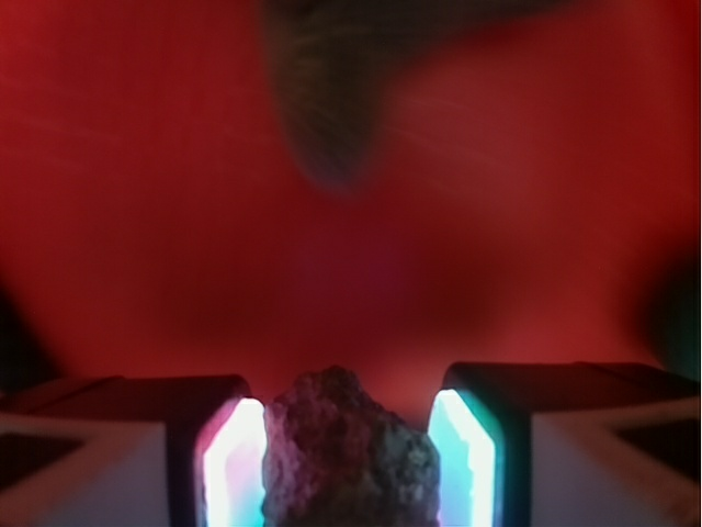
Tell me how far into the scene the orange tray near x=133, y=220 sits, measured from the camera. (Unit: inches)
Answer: about 3.9 in
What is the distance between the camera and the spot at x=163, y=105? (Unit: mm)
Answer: about 90 mm
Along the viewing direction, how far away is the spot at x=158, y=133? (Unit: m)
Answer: about 0.092 m
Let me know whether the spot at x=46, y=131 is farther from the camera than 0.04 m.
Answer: yes
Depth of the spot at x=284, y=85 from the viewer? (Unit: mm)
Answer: about 88 mm
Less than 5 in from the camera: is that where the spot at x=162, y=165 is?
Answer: yes
